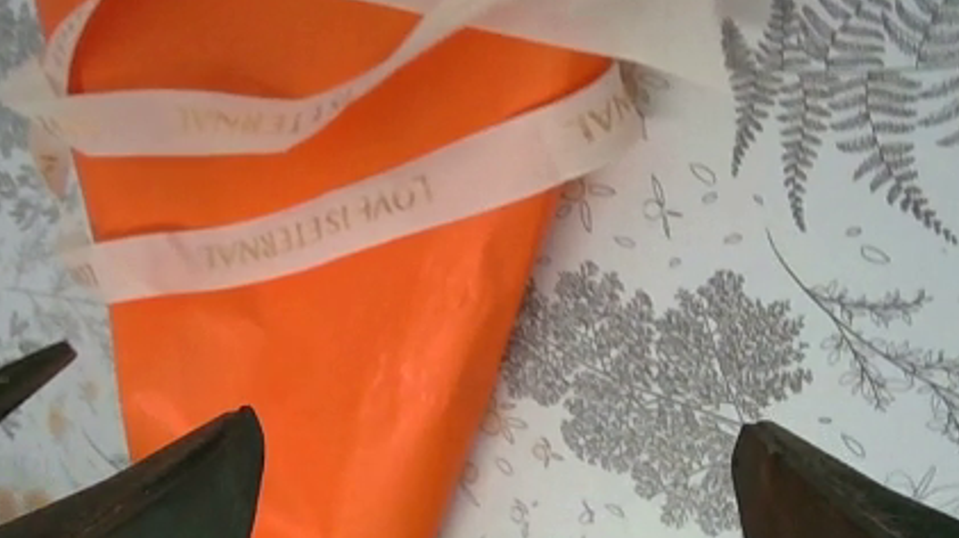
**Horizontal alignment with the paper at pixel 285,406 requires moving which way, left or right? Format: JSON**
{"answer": "left"}

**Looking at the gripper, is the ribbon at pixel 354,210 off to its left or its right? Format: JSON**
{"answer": "left"}

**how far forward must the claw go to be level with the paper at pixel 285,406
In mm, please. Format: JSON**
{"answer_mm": 121}

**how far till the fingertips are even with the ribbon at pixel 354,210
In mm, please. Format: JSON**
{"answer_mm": 154}

